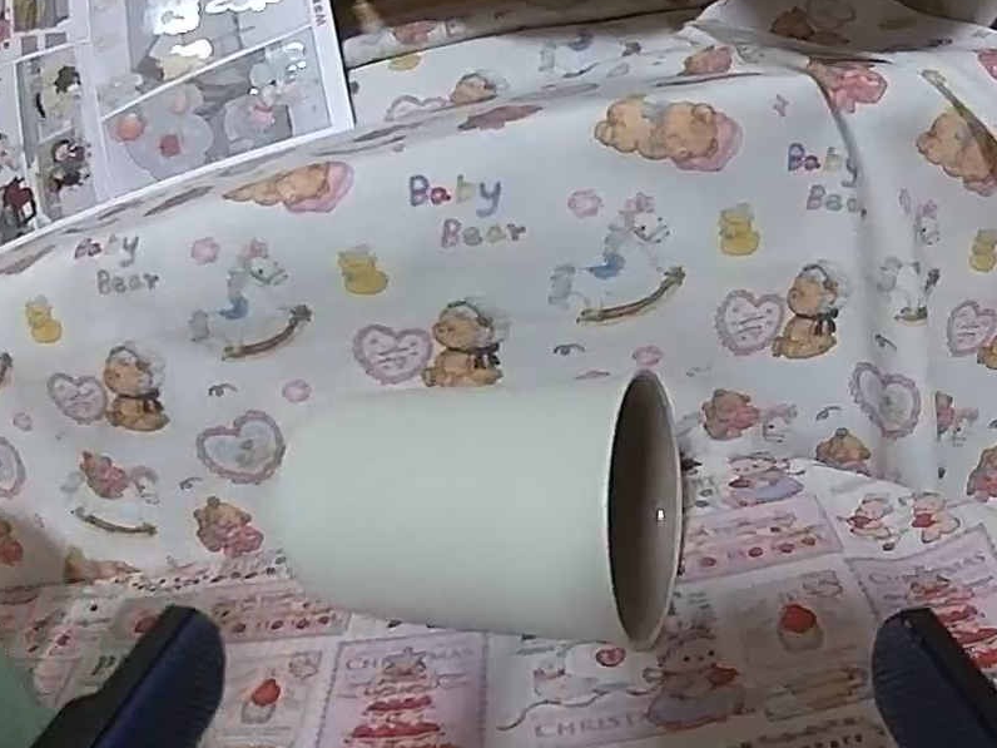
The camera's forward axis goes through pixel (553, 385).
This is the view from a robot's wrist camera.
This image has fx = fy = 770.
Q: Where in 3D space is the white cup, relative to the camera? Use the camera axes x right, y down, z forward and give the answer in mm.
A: (-21, 31, 199)
